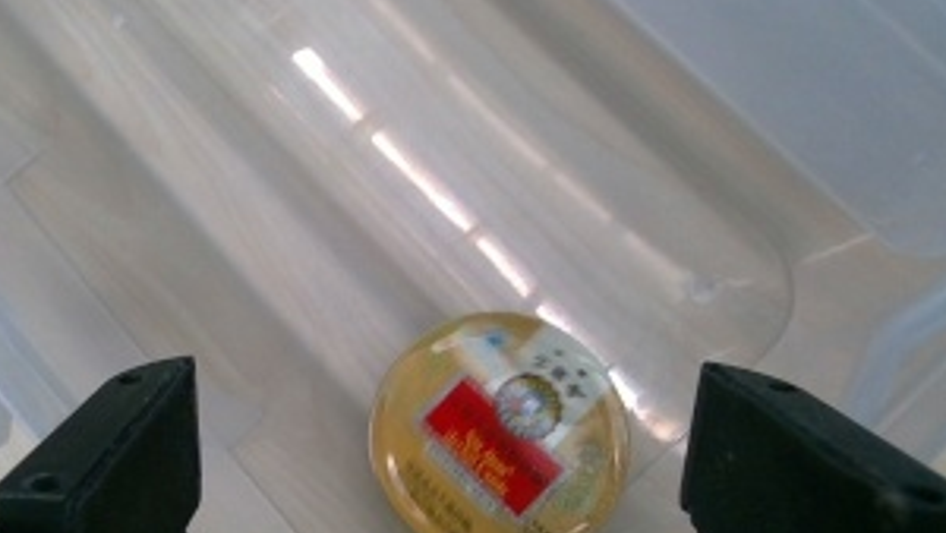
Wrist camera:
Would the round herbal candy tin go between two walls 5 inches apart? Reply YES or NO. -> YES
